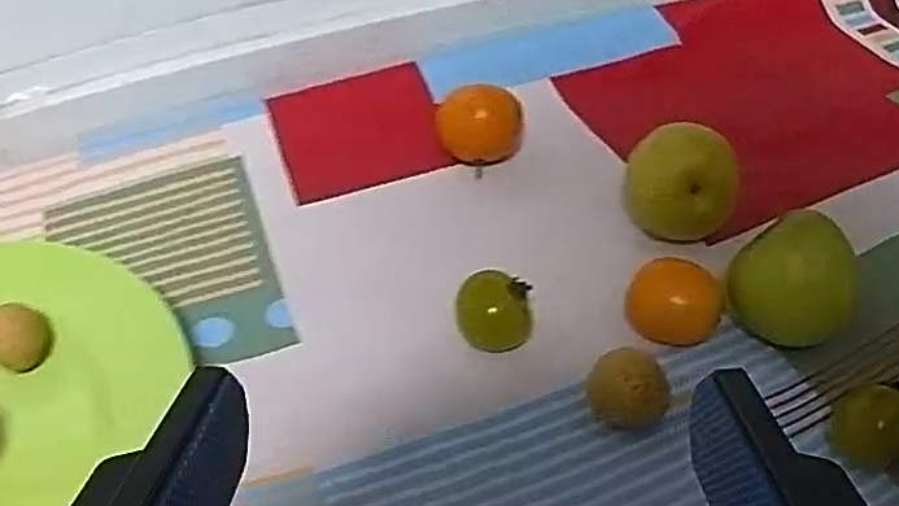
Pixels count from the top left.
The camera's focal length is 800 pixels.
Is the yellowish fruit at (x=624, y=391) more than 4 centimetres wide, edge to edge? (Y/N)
N
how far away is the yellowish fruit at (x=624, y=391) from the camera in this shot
about 24.7 centimetres
